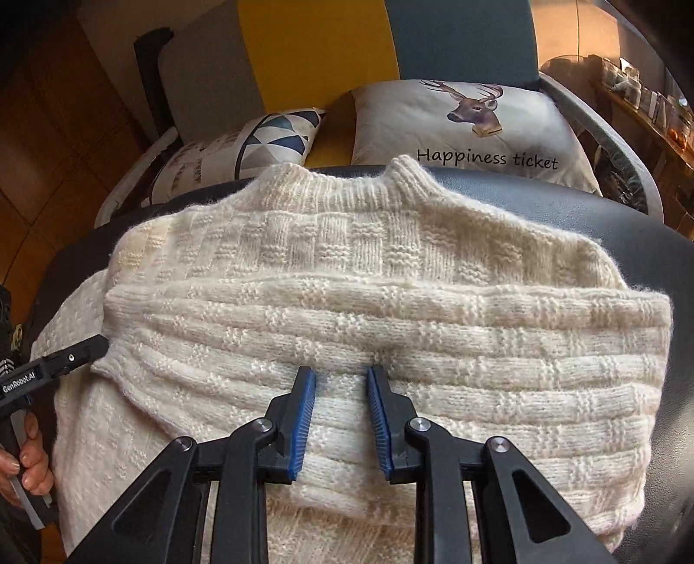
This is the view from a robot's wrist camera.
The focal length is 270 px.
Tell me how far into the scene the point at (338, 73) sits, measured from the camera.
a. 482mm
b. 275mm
a
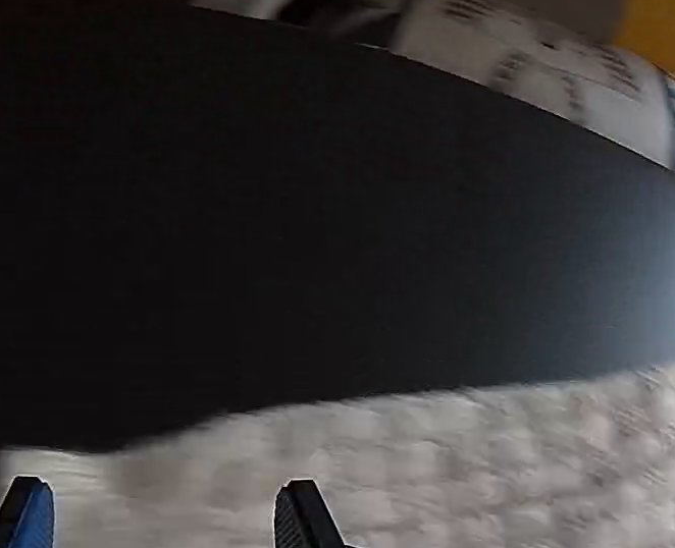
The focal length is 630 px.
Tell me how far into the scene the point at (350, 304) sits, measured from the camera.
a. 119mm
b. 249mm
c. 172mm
b
